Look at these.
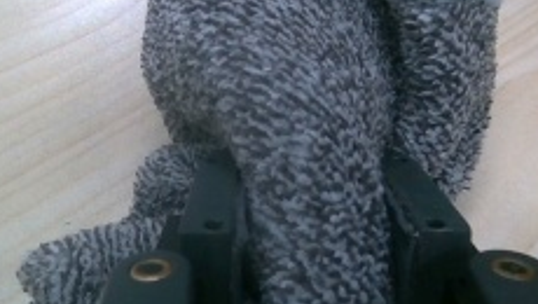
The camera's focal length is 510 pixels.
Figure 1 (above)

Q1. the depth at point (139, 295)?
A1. About 2.5 in.

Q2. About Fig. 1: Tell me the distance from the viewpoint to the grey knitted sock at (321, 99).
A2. Somewhere near 3.2 in.

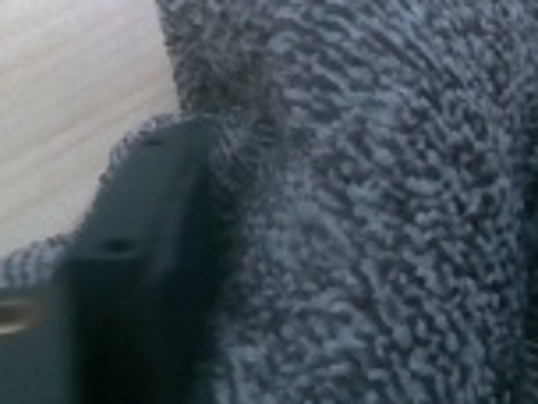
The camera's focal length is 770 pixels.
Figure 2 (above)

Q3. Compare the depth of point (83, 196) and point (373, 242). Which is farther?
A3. Point (83, 196), by depth.

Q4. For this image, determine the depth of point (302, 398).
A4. The depth is 2.5 in.

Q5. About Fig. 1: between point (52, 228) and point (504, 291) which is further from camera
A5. I think point (52, 228).

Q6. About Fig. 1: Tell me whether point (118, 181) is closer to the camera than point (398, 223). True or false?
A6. False.

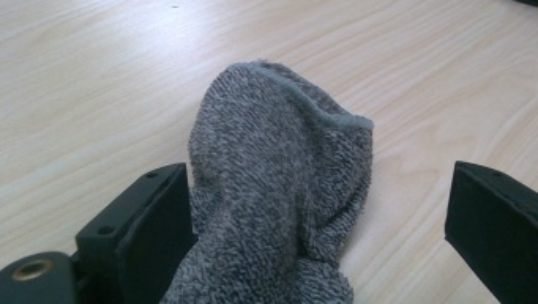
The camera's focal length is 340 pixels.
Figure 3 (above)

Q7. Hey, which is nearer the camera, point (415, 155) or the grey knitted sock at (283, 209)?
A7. The grey knitted sock at (283, 209) is nearer.

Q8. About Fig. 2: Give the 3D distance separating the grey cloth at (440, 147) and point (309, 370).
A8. Just about 0.9 in.

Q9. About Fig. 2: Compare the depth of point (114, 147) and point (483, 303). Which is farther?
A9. Point (114, 147) is the farther one.

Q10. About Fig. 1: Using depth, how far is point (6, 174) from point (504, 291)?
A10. 4.8 in

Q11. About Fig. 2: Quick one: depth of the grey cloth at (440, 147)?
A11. It's 2.8 in away.

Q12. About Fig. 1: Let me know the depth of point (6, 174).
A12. Depth: 5.3 in.

